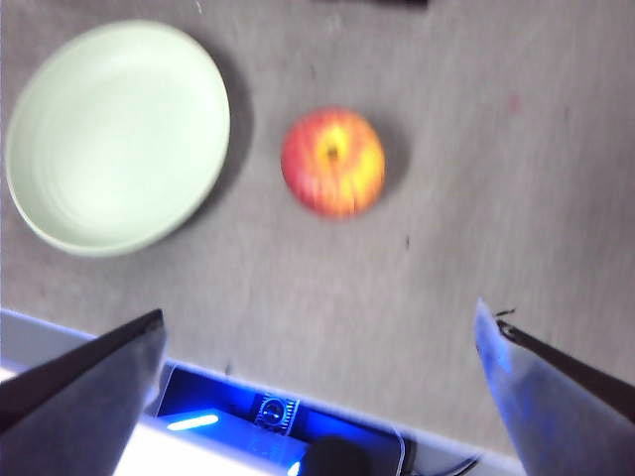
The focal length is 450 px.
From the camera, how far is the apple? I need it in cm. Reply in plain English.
It's 28.8 centimetres away.
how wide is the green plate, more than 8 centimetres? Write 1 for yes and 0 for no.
1
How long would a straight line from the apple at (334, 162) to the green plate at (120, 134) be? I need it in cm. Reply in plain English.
Approximately 21.4 centimetres.
